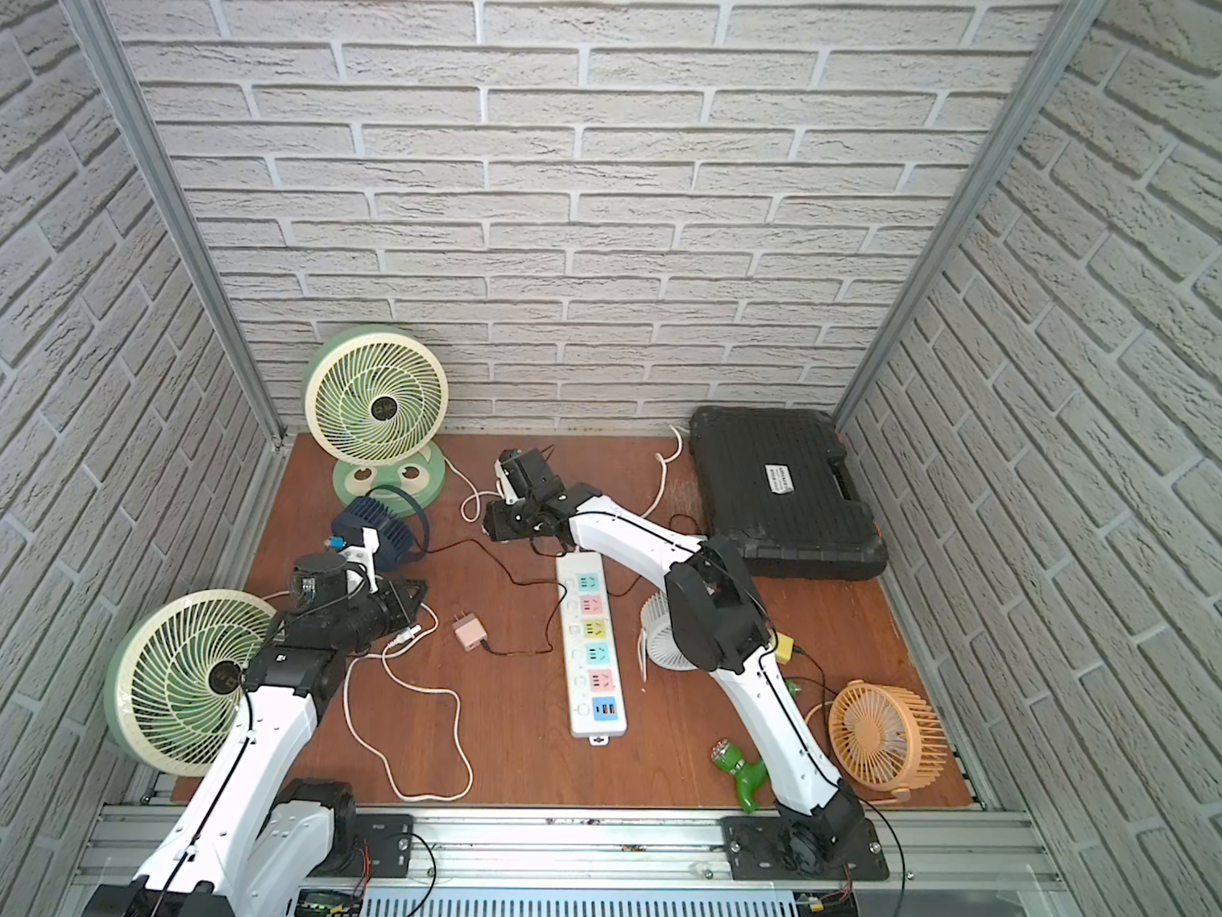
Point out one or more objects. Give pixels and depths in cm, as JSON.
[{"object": "pink usb charger", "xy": [469, 628], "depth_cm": 92.6}, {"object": "white power strip cable", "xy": [669, 460], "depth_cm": 118.9}, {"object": "thin black fan cable", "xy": [453, 545], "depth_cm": 102.0}, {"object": "large green cream fan", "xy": [176, 678], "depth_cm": 72.2}, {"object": "green toy drill", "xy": [720, 749], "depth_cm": 80.5}]
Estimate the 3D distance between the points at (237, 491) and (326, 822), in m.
0.70
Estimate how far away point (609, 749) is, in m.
0.84
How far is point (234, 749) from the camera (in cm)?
49.7
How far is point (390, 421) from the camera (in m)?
0.96
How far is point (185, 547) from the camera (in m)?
0.96
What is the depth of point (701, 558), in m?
0.65
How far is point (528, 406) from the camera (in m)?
1.22
